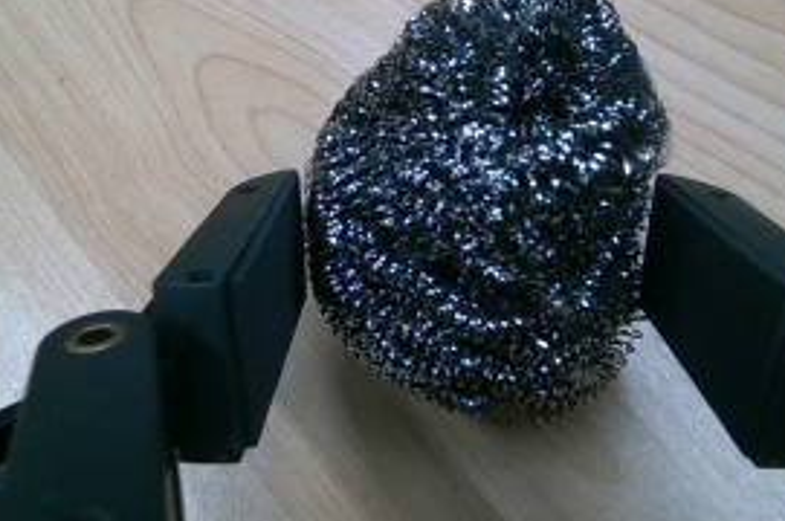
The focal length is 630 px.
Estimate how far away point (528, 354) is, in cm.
7.8
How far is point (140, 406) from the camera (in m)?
0.055
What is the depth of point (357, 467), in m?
0.107
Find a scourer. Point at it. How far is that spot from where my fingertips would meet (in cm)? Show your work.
Where the fingertips would meet: at (471, 233), depth ~ 11.2 cm
Scourer: at (493, 137), depth ~ 7.3 cm
Ahead = object depth - fingertip depth = 7.3 - 11.2 = -3.9 cm
Right of the fingertips ~ 0.0 cm
Down from the fingertips ~ -1.3 cm
Straight-line distance = sqrt(ahead**2 + right**2 + down**2) = sqrt((-3.9)**2 + 0.0**2 + (-1.3)**2) = 4.1 cm
